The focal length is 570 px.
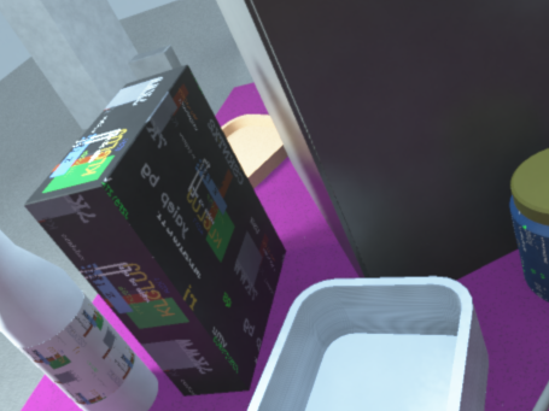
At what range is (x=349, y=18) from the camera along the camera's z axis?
33.8 cm

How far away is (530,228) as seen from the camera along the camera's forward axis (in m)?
0.372

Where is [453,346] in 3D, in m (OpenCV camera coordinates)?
(0.132, 0.104, 0.412)

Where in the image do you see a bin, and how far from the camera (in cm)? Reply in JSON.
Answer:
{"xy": [375, 397], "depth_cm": 40.5}

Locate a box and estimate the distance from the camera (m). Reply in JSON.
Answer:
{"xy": [169, 232], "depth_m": 0.402}

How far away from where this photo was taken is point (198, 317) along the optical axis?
0.415m

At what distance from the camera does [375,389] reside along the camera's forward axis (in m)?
0.410

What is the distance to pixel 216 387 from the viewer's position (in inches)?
18.39

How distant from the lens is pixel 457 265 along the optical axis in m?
0.456

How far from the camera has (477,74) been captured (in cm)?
37.5

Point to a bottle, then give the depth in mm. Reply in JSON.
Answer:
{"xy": [46, 316], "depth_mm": 418}

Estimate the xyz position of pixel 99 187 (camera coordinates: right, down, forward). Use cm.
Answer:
(-10.4, -1.1, 34.9)

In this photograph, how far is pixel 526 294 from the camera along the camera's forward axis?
0.424 m

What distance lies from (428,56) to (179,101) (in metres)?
0.194
